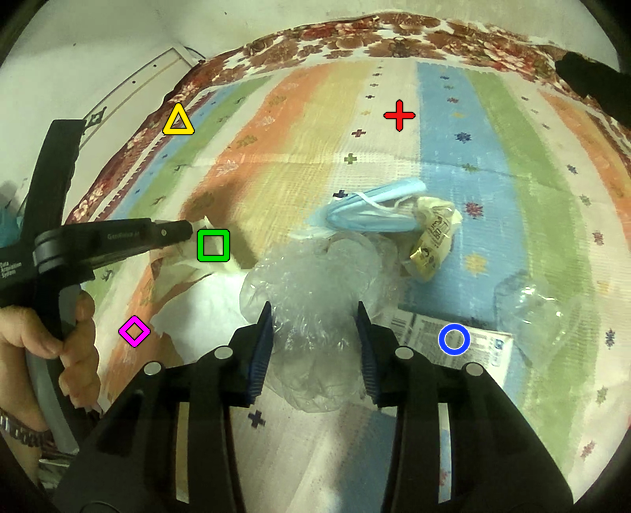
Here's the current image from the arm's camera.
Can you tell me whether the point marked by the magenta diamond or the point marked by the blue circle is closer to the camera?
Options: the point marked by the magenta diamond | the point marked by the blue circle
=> the point marked by the blue circle
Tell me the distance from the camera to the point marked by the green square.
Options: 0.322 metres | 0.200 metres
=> 0.200 metres
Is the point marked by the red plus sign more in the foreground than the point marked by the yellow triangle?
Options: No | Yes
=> Yes
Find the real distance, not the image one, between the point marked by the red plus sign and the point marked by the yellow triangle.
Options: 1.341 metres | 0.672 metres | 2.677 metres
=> 0.672 metres
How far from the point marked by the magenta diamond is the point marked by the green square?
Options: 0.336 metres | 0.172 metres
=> 0.172 metres
